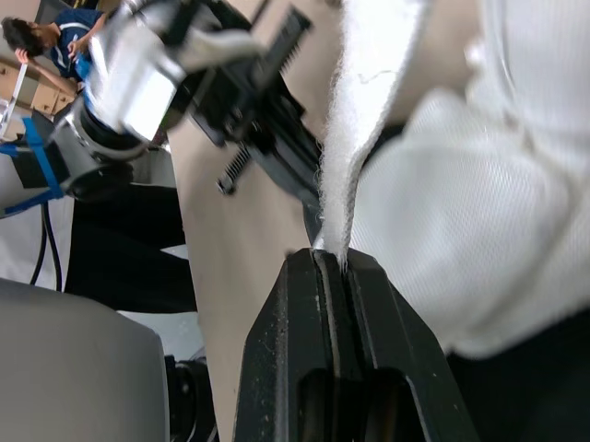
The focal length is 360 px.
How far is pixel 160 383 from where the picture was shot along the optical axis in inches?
12.62

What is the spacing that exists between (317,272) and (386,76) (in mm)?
40

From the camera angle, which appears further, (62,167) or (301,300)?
(62,167)

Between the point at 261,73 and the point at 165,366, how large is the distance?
289 millimetres

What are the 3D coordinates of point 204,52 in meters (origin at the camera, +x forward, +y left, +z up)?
(0.169, 0.043, 0.081)

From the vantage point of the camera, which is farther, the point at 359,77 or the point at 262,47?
the point at 262,47

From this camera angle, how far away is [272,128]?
0.193 meters

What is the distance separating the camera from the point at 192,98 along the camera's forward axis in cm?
19.0

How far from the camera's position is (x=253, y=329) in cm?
6.6

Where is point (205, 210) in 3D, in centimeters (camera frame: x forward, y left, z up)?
(36.1, 9.0, 1.2)

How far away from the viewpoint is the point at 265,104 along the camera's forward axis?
0.630ft

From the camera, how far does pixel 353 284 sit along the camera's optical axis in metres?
0.070

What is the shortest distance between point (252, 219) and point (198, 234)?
0.086 m

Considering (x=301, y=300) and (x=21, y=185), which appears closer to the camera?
(x=301, y=300)

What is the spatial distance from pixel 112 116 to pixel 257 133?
0.073 m

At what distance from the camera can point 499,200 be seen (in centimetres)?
10.8

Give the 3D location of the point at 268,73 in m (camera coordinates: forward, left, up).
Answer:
(0.183, 0.013, 0.077)

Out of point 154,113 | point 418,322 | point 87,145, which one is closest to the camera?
point 418,322

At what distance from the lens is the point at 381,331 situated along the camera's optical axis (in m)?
0.060

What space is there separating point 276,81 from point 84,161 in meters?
0.206

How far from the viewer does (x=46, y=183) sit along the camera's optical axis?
30.8 cm

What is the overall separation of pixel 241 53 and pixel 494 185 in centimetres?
14.3

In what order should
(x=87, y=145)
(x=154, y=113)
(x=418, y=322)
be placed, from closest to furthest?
(x=418, y=322) → (x=154, y=113) → (x=87, y=145)
